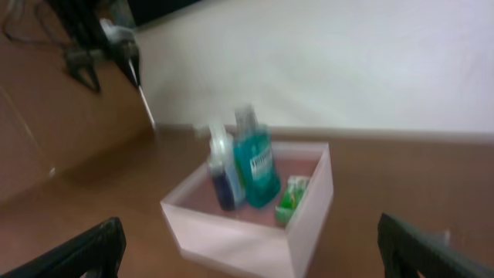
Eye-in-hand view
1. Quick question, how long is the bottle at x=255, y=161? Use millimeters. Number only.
172
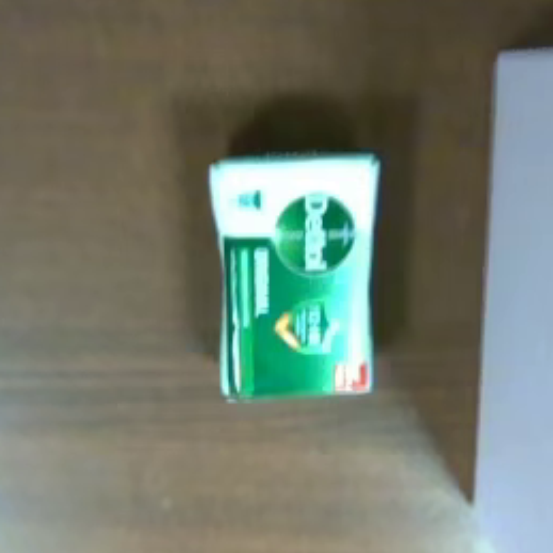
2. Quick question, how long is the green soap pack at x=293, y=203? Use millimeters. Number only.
85
